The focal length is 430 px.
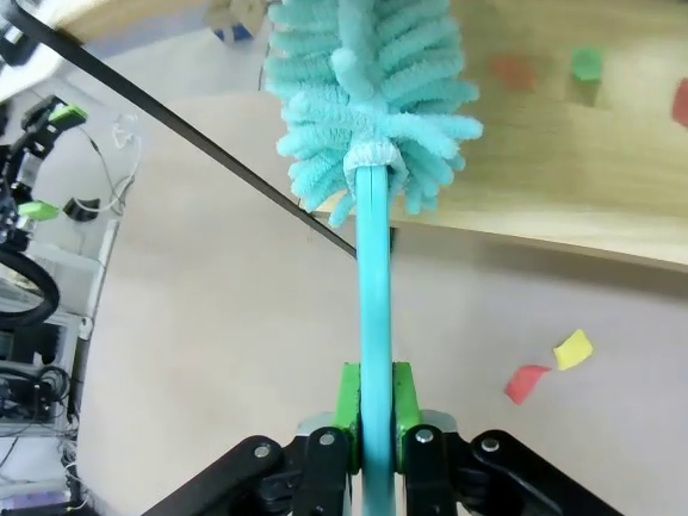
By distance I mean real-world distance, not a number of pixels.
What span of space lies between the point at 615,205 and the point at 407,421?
151 mm

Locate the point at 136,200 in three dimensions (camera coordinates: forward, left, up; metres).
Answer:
(0.620, 0.321, 0.089)

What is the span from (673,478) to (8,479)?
86.41 inches

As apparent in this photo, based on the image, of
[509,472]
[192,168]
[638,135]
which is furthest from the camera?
[192,168]

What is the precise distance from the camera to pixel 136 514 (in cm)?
48.7

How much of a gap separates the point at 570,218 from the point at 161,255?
1.694 feet

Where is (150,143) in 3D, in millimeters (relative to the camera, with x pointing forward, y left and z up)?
(642, 311, 186)

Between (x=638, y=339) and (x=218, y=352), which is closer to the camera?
(x=638, y=339)

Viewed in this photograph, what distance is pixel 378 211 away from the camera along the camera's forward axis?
12.2cm

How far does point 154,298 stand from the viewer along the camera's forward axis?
55.1 centimetres

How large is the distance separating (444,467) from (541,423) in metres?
0.273

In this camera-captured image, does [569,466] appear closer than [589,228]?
No

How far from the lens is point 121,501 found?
0.508 m

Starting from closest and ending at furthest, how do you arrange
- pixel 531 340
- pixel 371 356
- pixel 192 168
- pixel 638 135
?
pixel 371 356
pixel 638 135
pixel 531 340
pixel 192 168

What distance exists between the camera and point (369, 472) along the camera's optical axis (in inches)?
4.28

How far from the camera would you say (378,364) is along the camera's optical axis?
11.4cm

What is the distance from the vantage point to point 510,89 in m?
0.220

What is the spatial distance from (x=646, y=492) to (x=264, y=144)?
53.9cm

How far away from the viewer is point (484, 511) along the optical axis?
0.094 metres

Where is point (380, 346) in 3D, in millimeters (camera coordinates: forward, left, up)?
(115, -10, -24)

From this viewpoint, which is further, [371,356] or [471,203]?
[471,203]

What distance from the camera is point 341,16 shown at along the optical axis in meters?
0.118

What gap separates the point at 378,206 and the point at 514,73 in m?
0.160
